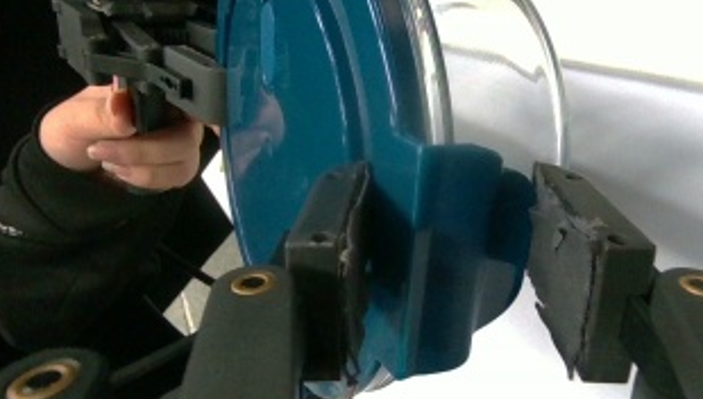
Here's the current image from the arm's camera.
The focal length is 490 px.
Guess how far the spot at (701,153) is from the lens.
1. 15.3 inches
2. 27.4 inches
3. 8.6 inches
3
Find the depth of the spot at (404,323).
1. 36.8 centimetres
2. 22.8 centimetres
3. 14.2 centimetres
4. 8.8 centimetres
4
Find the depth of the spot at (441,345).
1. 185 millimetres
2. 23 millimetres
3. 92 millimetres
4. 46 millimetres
3
